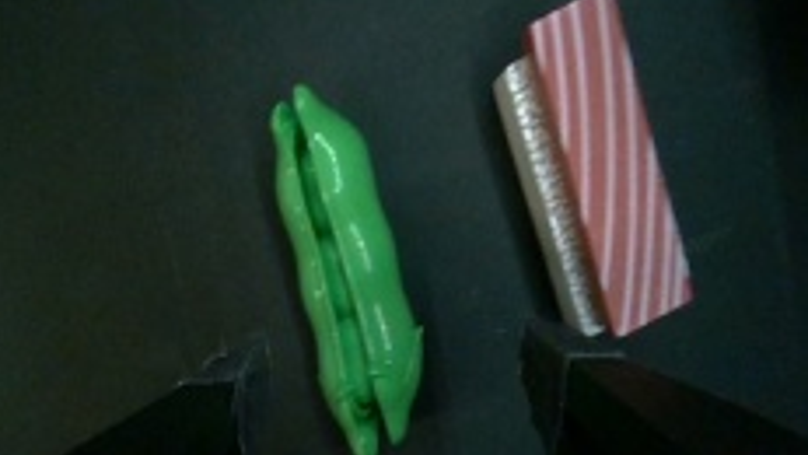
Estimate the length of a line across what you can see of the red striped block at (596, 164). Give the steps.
Real size ≈ 2.7 cm
Edges: (563, 174), (651, 150)
Size in the image = √((651 - 563)² + (174 - 150)²) = 91 px
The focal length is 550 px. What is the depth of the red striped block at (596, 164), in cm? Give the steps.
Distance from the camera = focal length · real size / size in the image = 550 · 2.7 / 91 = 16.3 cm
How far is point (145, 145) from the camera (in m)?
0.206
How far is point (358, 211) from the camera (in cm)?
17.5
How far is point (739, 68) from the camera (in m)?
0.206
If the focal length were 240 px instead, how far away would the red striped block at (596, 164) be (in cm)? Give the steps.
Distance from the camera = focal length · real size / size in the image = 240 · 2.7 / 91 = 7.1 cm
